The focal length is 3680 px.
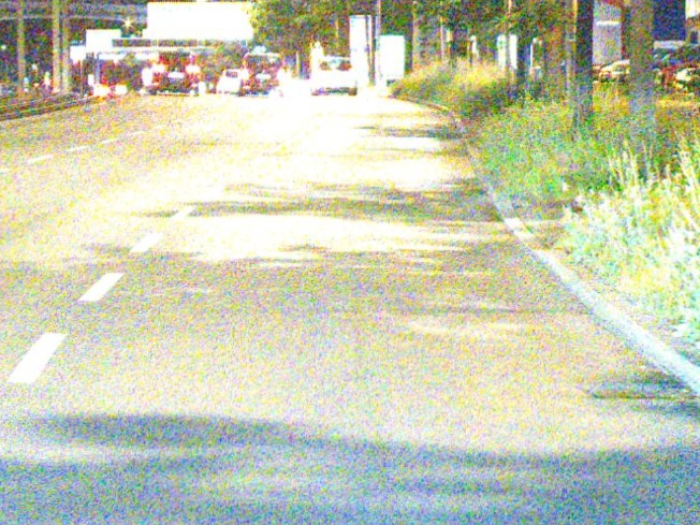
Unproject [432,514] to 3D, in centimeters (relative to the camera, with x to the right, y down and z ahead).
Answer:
(28, 87, 1279)

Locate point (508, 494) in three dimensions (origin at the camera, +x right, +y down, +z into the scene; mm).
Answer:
(569, 831, 13305)

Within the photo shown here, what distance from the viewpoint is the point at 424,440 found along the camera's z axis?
49.9 ft

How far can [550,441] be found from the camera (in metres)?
15.3

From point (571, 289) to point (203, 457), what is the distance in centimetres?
1127

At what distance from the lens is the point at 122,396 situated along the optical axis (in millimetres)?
16914

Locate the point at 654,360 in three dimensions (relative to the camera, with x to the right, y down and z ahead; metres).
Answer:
(1.59, 0.51, 19.23)

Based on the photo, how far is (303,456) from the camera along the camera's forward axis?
14.5 meters

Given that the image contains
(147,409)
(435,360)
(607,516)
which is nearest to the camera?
(607,516)

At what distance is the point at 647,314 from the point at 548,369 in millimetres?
2629

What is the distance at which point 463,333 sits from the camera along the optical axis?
2105 cm

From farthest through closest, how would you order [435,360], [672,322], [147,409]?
[672,322], [435,360], [147,409]

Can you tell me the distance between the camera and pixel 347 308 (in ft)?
75.7

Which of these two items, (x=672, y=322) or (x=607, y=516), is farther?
(x=672, y=322)

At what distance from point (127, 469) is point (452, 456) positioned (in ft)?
4.49

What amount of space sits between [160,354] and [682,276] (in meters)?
3.73

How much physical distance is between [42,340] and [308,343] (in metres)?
1.48

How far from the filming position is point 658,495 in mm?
13320

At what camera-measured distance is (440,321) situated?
22203 mm

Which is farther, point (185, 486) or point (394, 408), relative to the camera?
point (394, 408)

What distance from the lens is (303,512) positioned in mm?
12633

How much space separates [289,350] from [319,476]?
580 cm

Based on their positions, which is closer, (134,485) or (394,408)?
(134,485)
